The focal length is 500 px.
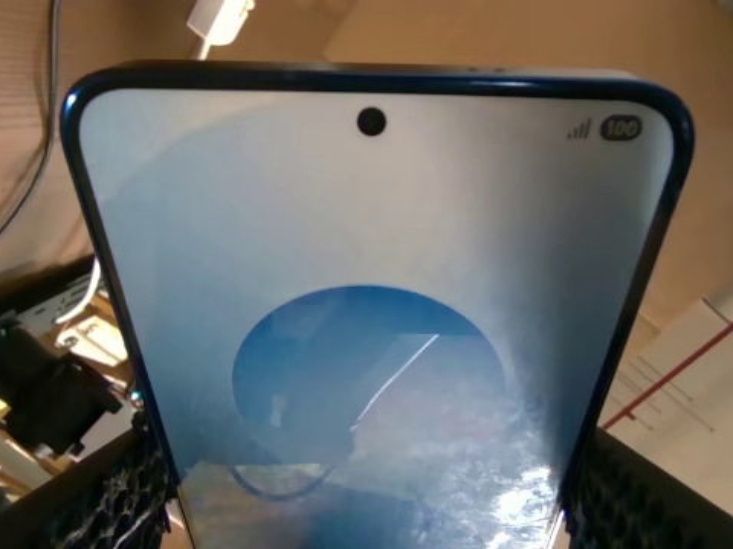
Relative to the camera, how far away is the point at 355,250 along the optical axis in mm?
71

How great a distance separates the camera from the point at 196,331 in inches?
3.08

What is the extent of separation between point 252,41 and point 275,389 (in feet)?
2.08

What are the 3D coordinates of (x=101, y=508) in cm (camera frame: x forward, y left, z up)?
(7.2, 3.8, -3.4)

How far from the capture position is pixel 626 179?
6.4 centimetres

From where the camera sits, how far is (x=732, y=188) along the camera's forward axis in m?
0.78

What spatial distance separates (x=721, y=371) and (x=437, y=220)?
3.42m

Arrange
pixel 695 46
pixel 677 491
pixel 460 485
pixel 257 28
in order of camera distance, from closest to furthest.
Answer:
pixel 677 491
pixel 460 485
pixel 257 28
pixel 695 46

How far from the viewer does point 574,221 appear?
6.7cm

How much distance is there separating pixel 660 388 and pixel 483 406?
3.43 metres

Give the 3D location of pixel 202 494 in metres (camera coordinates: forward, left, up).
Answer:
(0.097, 0.032, -0.043)

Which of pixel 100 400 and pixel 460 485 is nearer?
pixel 460 485

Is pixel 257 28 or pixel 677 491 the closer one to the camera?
pixel 677 491

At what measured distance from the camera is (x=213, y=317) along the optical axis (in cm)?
7.7

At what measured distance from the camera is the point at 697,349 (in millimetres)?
2831

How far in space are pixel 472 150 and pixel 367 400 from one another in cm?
4.5

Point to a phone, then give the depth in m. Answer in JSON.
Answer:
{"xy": [376, 305], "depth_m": 0.075}

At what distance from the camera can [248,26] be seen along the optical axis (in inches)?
22.84
